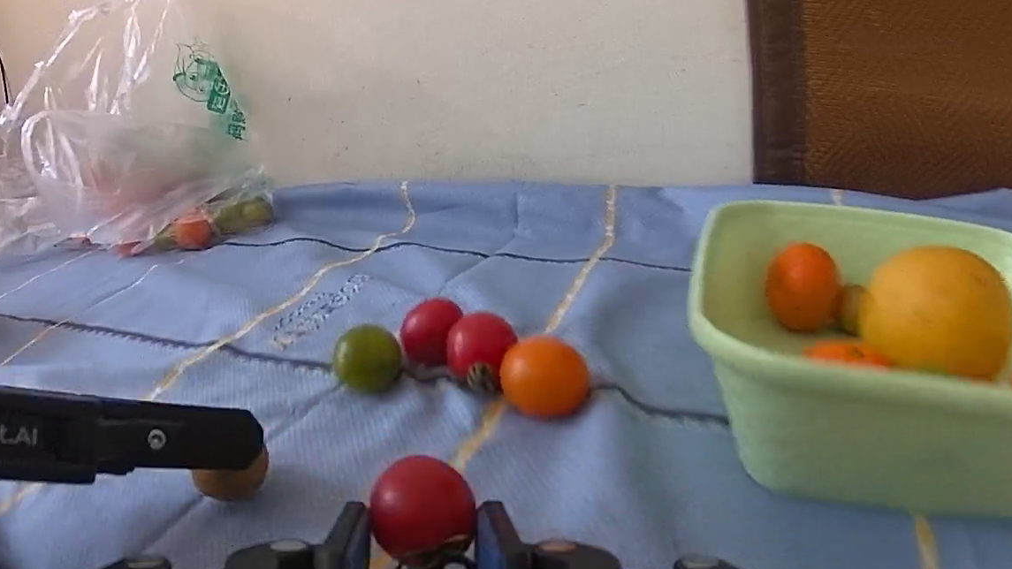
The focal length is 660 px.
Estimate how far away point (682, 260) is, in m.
0.38
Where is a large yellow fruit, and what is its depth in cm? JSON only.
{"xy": [936, 310], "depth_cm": 16.2}
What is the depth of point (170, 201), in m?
0.51
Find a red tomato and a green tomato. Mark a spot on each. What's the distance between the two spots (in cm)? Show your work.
Red tomato: at (423, 507), depth ≈ 13.9 cm
Green tomato: at (369, 357), depth ≈ 25.7 cm
Offset in the image plane ≈ 3.8 cm
Depth offset = 25.7 - 13.9 = 11.8 cm
Total distance = sqrt(offset in the image plane^2 + depth offset^2) = sqrt(3.8^2 + 11.8^2) = 12.4 cm
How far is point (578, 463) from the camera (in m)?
0.20
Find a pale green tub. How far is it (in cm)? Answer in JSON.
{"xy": [912, 458], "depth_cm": 13.9}
